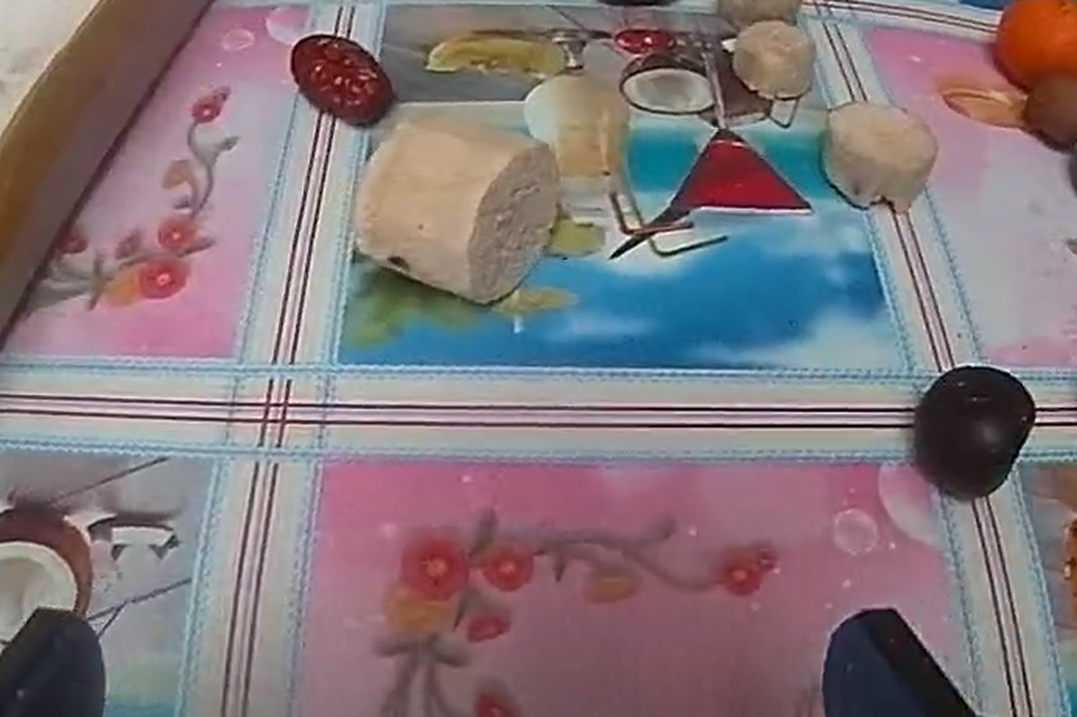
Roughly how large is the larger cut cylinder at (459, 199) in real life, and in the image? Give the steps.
Physical size ≈ 3.6 cm
Edges: (423, 283), (494, 122)
Size in the image = √((494 - 423)² + (283 - 122)²) = 176 px
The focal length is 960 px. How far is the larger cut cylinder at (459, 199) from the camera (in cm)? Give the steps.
Depth = focal length × physical size / size in the image = 960 × 3.6 / 176 = 19.6 cm
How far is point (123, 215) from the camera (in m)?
0.22
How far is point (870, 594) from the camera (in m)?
0.16
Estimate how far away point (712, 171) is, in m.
0.23
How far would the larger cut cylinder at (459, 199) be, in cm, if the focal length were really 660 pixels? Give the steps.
Depth = focal length × physical size / size in the image = 660 × 3.6 / 176 = 13.5 cm
